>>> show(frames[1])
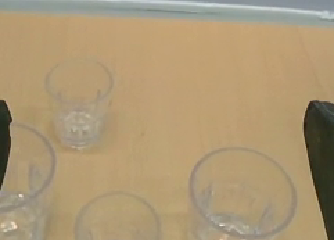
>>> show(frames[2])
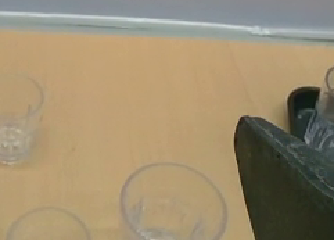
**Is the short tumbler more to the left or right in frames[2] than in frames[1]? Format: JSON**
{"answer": "left"}

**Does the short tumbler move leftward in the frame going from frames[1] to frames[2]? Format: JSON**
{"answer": "yes"}

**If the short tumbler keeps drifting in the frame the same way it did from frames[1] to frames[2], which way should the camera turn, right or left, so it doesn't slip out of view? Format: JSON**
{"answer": "left"}

